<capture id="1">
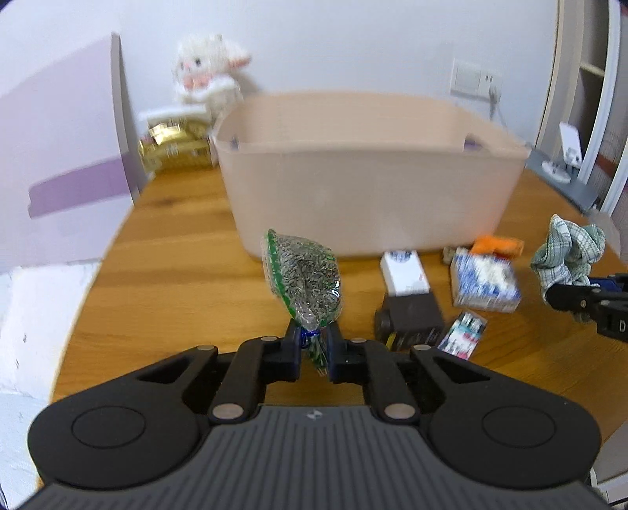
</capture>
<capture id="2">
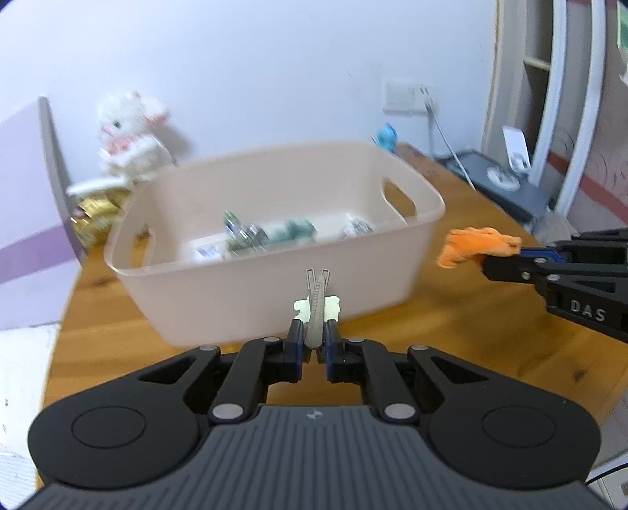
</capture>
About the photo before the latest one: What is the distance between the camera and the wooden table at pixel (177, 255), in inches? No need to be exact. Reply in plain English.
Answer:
Around 11 inches.
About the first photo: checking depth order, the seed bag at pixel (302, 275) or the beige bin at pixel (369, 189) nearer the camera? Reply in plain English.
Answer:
It looks like the seed bag is nearer.
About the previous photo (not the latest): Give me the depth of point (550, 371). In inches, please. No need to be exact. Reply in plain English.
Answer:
Roughly 7 inches from the viewpoint.
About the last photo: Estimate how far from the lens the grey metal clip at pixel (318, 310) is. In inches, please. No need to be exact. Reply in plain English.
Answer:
Maybe 6 inches.
